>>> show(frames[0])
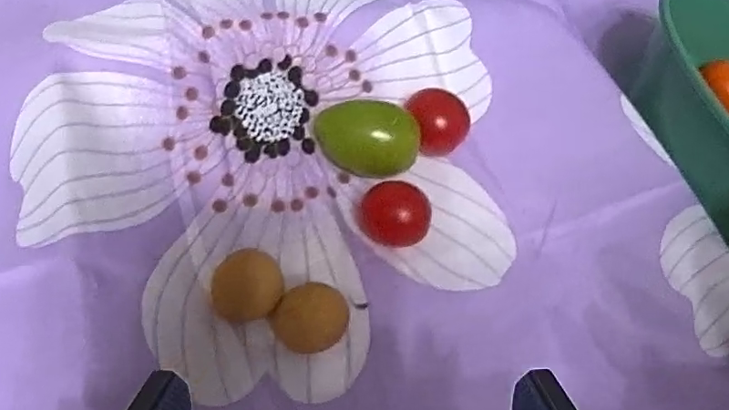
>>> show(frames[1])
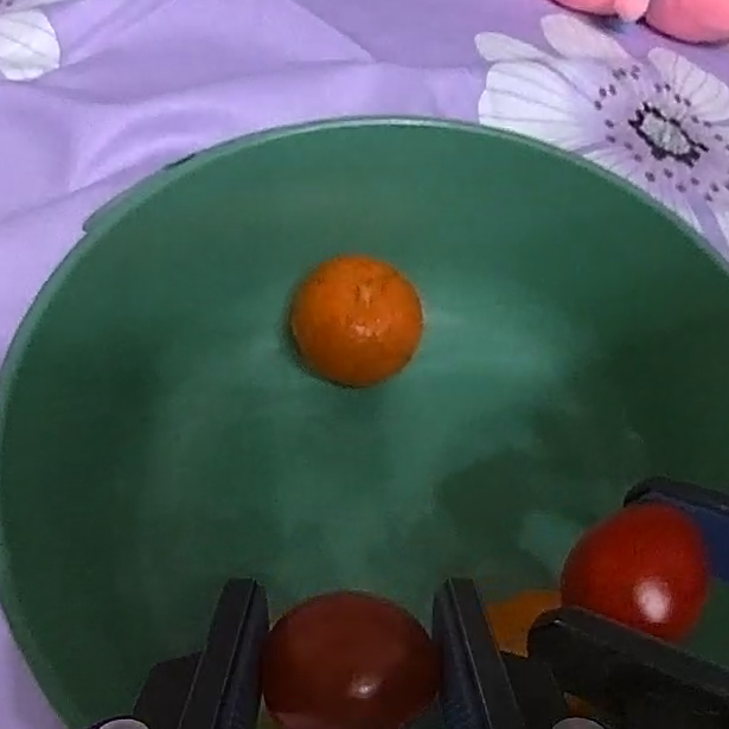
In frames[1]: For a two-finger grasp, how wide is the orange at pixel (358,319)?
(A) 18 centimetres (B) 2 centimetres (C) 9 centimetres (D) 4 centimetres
(D) 4 centimetres
